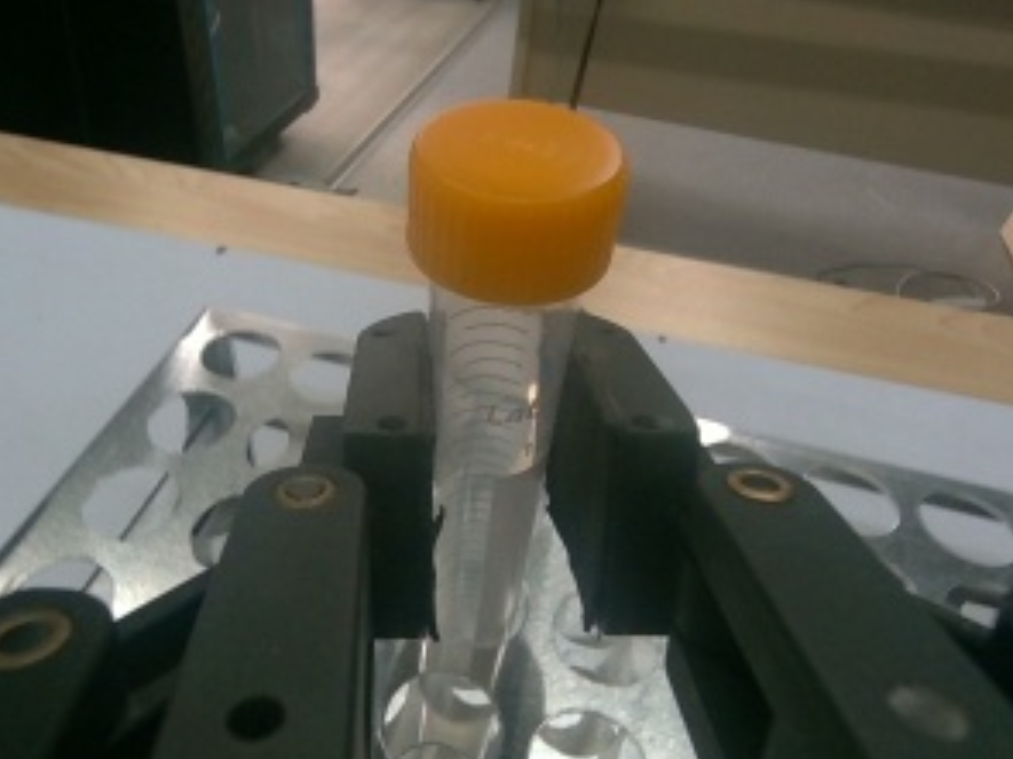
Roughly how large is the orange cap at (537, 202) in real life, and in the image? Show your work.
Actual size ≈ 1.8 cm
Edge pixels: (410, 202), (623, 202)
Size in pixels = 623 − 410 = 213 px
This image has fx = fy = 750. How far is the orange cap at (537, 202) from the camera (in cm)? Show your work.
Depth = focal length × actual size ÷ size in pixels = 750 × 1.8 ÷ 213 = 6.3 cm
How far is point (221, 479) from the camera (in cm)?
15.0
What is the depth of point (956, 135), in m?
1.216
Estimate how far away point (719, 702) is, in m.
0.070
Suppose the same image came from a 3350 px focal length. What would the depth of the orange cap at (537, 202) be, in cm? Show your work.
Depth = focal length × actual size ÷ size in pixels = 3350 × 1.8 ÷ 213 = 28.3 cm
